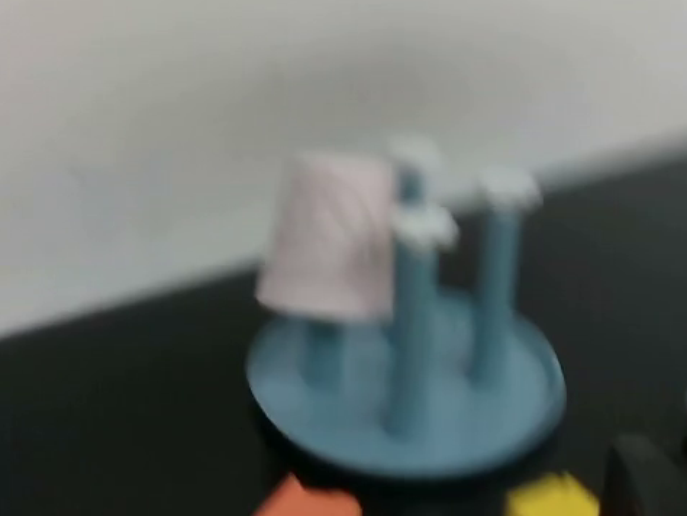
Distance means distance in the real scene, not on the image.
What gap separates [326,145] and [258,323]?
0.169 metres

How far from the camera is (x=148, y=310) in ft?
2.142

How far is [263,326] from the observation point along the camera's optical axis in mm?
628

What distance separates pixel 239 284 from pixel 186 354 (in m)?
0.103

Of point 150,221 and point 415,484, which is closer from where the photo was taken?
point 415,484

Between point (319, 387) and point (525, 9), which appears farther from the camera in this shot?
point (525, 9)

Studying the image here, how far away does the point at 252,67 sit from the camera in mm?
652

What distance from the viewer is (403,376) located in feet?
1.568

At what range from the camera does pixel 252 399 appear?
551mm

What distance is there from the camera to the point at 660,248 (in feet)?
2.395

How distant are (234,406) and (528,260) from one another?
290 mm

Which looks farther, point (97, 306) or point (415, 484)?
point (97, 306)

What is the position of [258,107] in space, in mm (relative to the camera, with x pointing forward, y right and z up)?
(669, -64, 114)

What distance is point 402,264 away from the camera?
1.469 feet

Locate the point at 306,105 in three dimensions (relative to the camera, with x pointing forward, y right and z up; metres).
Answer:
(0.691, -0.029, 0.120)

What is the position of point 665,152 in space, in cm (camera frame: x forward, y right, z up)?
(94.0, 34.0, 11.1)

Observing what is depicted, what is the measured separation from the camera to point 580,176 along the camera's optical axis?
2.891 feet

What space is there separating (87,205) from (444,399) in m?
0.287

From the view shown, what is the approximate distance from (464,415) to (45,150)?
1.068 ft

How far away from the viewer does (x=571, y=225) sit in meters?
0.776

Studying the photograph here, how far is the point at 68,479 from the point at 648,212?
55.3 cm
